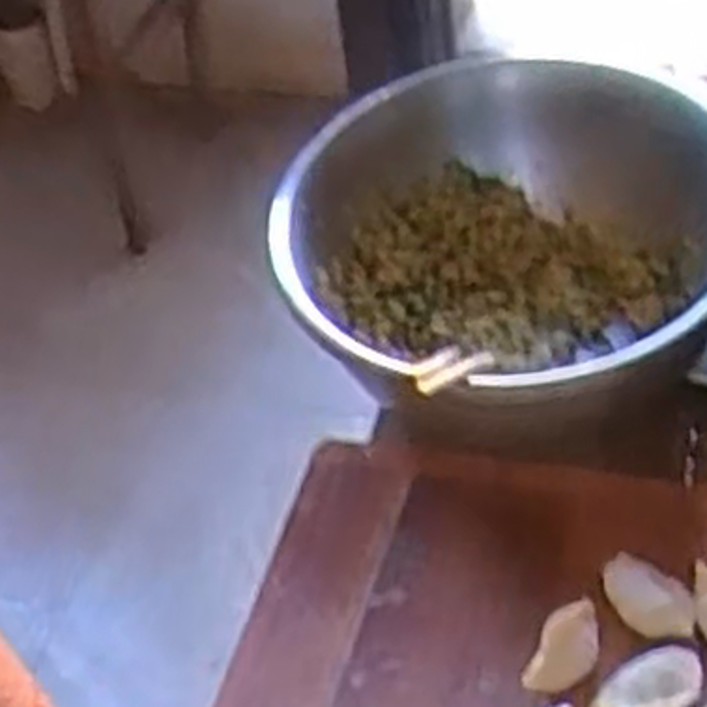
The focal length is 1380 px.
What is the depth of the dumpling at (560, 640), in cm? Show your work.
Edge pixels: (587, 597), (545, 693)
Physical span ≈ 4.9 cm
Apparent span = sqrt((587 - 545)^2 + (693 - 597)^2) = 105 px
Depth = focal length * physical span / apparent span = 1380 * 4.9 / 105 = 64.4 cm
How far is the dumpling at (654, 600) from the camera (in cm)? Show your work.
Edge pixels: (601, 572), (694, 627)
Physical span ≈ 5.2 cm
Apparent span = sqrt((694 - 601)^2 + (627 - 572)^2) = 108 px
Depth = focal length * physical span / apparent span = 1380 * 5.2 / 108 = 66.4 cm
